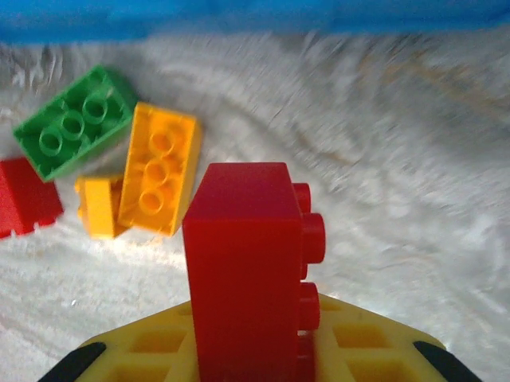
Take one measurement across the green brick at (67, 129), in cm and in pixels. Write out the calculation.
True size ≈ 6.8 cm
Edges: (27, 157), (131, 86)
Apparent size = sqrt((131 - 27)^2 + (157 - 86)^2) = 126 px
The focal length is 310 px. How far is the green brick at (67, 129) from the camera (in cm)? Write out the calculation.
Distance from the camera = focal length * true size / apparent size = 310 * 6.8 / 126 = 16.7 cm
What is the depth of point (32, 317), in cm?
21.5
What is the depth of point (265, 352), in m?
0.06
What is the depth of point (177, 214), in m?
0.16
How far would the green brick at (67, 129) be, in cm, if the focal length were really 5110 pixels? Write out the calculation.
Distance from the camera = focal length * true size / apparent size = 5110 * 6.8 / 126 = 275.8 cm
